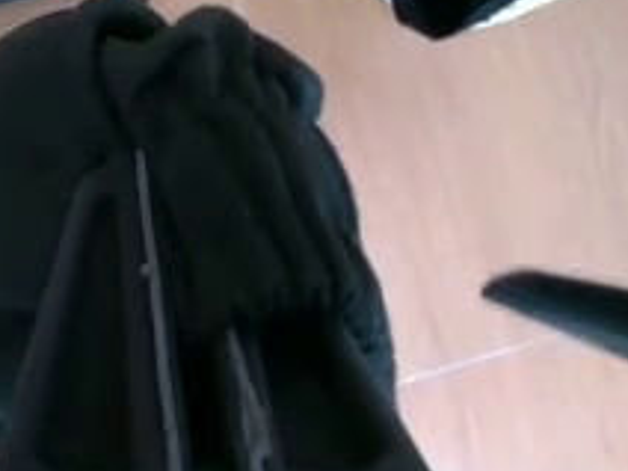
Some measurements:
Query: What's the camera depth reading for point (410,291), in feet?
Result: 4.9 ft
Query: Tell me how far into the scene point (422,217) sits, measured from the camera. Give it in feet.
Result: 5.0 ft
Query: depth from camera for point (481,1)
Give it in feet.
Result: 4.1 ft
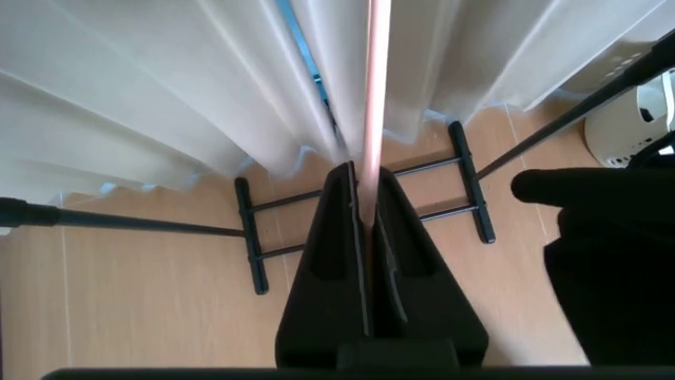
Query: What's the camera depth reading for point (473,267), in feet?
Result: 3.6 ft
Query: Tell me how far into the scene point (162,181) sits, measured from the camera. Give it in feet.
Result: 3.7 ft
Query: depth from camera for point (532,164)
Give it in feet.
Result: 3.7 ft
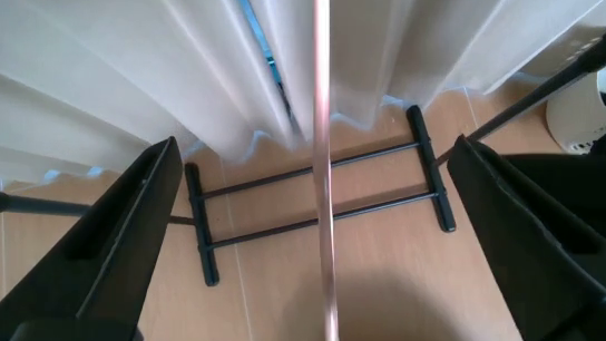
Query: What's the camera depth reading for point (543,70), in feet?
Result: 3.7 ft
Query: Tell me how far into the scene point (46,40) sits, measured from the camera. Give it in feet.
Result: 1.7 ft
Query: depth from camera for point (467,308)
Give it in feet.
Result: 3.6 ft
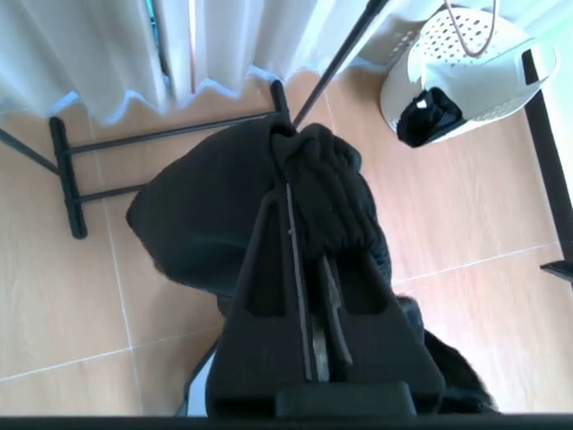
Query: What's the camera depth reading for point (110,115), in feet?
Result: 4.2 ft
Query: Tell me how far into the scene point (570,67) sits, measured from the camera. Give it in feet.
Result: 4.7 ft
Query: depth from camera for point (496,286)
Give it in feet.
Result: 5.0 ft
